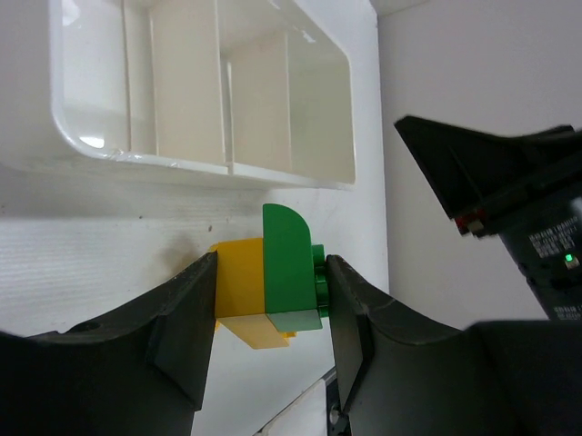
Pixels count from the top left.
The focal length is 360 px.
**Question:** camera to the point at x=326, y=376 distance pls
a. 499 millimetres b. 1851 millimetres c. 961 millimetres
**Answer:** a

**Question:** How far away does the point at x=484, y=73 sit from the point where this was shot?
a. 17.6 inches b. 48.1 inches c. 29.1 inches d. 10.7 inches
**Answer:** c

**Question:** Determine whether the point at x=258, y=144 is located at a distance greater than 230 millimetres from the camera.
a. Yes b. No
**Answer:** a

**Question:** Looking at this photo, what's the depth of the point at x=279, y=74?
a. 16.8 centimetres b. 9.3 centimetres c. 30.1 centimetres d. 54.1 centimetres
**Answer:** c

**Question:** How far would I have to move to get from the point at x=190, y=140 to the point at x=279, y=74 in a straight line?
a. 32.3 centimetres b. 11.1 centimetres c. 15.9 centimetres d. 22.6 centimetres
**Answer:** b

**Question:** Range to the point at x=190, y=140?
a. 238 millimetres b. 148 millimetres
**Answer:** a

